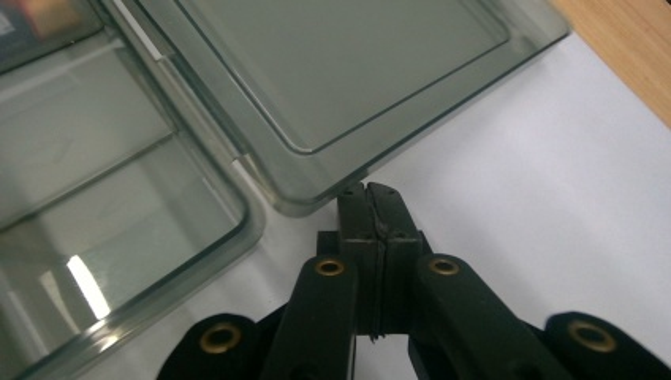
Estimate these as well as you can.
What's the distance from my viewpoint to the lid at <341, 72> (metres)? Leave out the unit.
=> 0.12
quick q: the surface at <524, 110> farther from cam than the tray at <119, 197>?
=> Yes.
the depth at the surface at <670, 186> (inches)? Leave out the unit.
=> 5
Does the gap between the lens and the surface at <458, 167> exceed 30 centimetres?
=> No.
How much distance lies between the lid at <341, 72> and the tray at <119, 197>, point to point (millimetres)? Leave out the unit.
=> 83
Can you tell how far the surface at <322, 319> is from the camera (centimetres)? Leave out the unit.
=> 6
